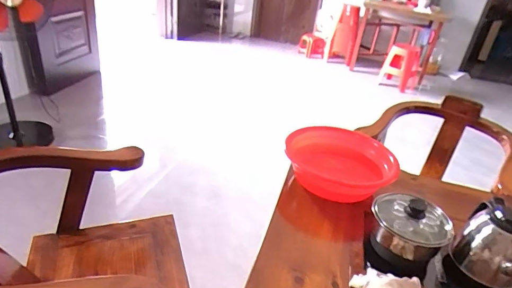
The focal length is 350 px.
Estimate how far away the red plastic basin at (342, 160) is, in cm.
99.0
